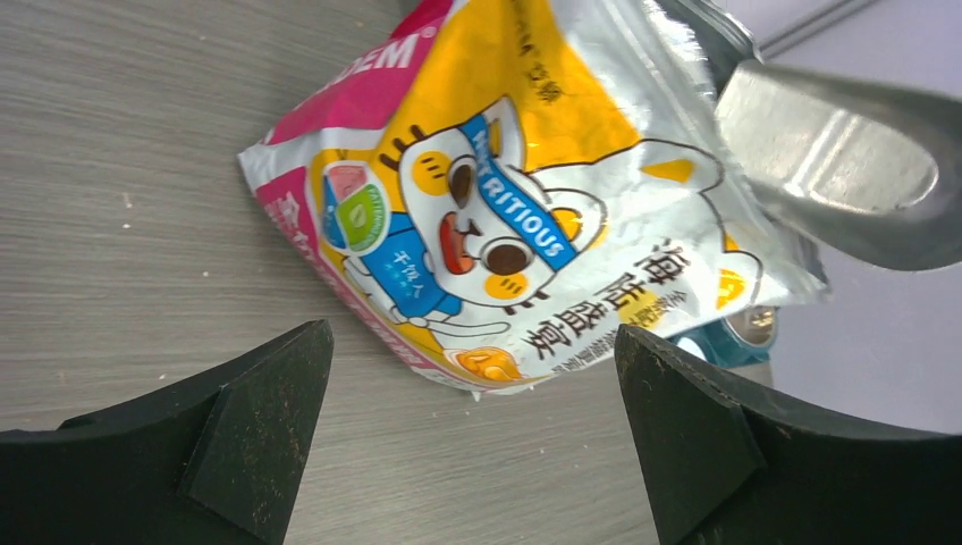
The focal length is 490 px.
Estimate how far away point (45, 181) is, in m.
0.300
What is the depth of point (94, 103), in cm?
32.4
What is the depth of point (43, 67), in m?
0.312
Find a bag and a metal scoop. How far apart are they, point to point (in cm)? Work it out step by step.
Bag: pixel (499, 182), depth ~ 21.8 cm
Metal scoop: pixel (846, 144), depth ~ 23.6 cm
Difference in the image plane ~ 17.1 cm
Depth difference = 23.6 - 21.8 = 1.8 cm
Straight-line distance = sqrt(difference in the image plane**2 + depth difference**2) = sqrt(17.1**2 + 1.8**2) = 17.2 cm
